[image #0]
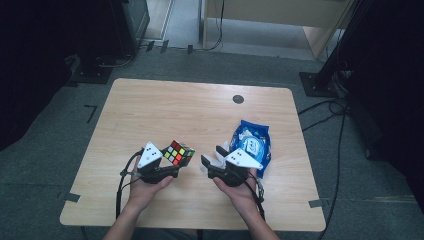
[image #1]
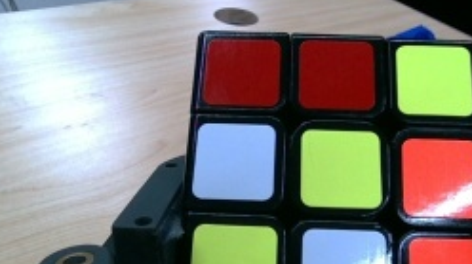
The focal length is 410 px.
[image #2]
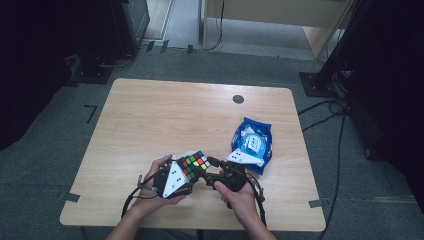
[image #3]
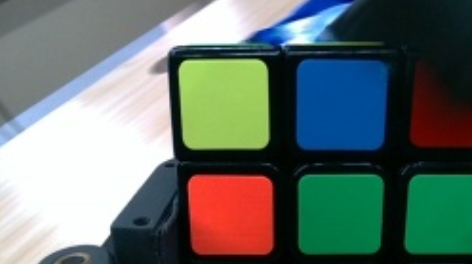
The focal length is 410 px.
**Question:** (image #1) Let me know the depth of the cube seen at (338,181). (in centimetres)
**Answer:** 8.6 centimeters

